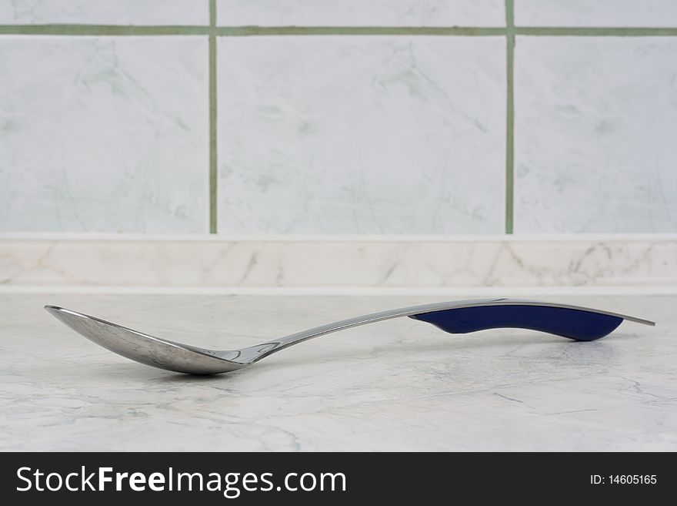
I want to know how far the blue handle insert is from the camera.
56.5 centimeters
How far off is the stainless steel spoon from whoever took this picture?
54.1 centimeters
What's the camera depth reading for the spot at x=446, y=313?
55.3 centimeters
